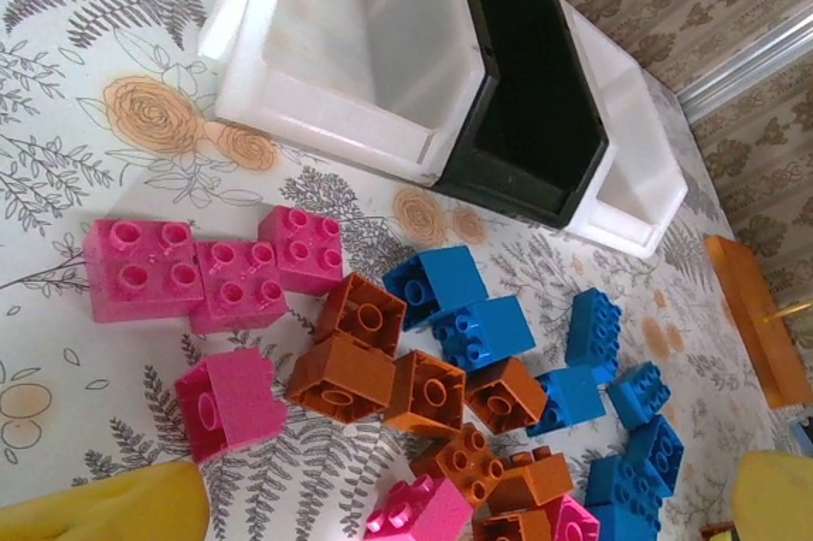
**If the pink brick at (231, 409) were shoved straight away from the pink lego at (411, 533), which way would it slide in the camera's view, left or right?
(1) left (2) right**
(1) left

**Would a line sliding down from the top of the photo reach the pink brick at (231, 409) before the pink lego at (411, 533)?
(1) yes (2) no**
(1) yes

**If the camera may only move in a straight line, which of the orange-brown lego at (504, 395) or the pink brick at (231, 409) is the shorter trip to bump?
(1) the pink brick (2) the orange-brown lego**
(1) the pink brick

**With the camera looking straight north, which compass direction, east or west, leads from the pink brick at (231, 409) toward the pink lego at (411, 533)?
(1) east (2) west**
(1) east

